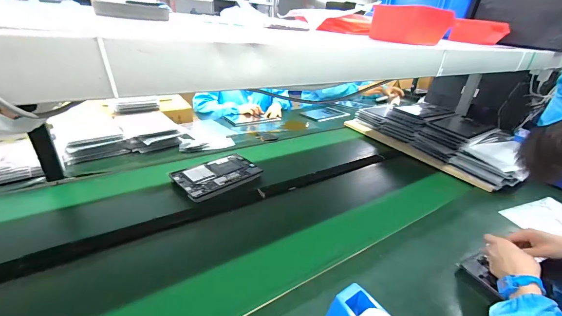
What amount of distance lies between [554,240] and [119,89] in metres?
0.85

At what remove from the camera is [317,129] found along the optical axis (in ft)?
4.74

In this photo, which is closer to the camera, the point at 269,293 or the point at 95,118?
the point at 269,293

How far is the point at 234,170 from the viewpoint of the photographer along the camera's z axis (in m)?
0.91

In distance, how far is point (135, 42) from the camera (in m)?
0.24

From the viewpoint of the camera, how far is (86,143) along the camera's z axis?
3.063 ft

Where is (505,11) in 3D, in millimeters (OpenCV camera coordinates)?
(806, -524, 960)

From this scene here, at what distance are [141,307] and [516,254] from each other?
72.2 cm

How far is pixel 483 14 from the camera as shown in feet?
3.31

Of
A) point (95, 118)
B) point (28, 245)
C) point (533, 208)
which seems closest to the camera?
point (28, 245)

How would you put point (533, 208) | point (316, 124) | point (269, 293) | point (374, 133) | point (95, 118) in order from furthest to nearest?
1. point (316, 124)
2. point (374, 133)
3. point (95, 118)
4. point (533, 208)
5. point (269, 293)

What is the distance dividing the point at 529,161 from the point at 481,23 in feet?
1.99

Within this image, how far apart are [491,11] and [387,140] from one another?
0.61 metres

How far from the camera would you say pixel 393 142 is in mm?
1273

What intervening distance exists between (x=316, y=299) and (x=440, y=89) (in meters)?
1.52

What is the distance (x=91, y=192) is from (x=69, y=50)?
0.82 meters

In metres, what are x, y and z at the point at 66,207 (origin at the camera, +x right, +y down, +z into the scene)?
(-0.654, 0.152, 0.847)

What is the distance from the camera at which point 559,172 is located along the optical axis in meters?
0.48

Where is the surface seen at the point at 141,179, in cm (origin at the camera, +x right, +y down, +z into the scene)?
(-47.0, 7.2, 93.4)

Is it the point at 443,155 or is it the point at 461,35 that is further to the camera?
the point at 443,155

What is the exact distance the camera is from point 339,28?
2.432 ft

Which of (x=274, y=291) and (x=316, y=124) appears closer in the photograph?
(x=274, y=291)

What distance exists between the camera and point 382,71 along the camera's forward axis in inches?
23.78
